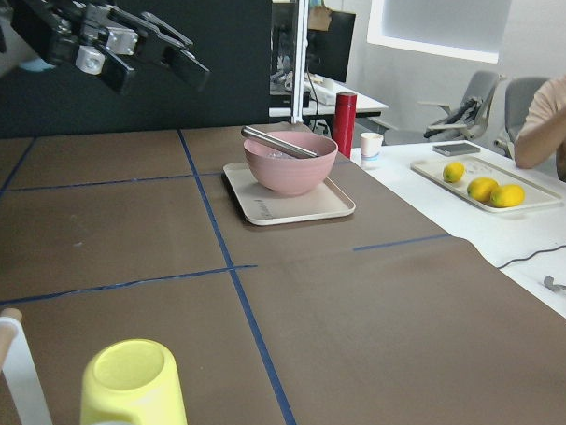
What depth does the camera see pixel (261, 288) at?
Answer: 62 centimeters
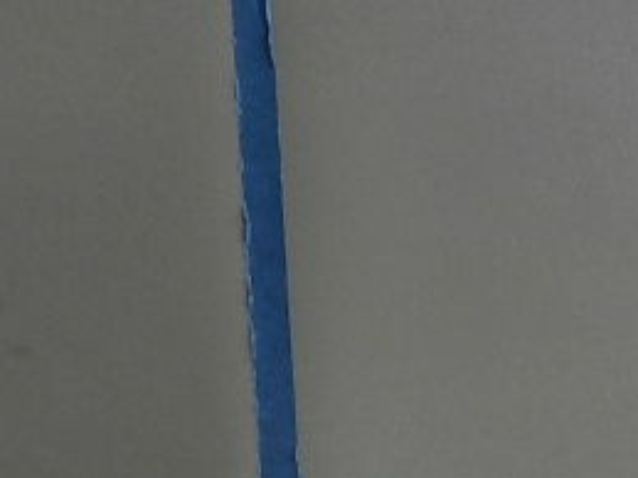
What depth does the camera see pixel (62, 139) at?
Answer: 29 centimeters
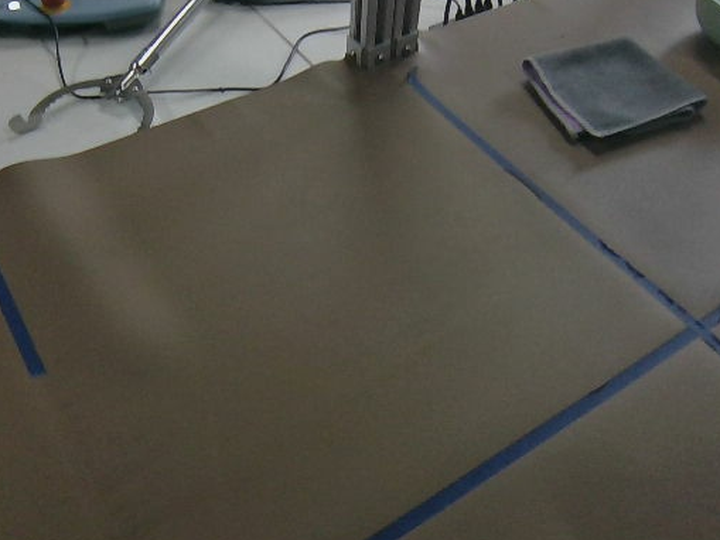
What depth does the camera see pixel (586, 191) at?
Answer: 54 centimeters
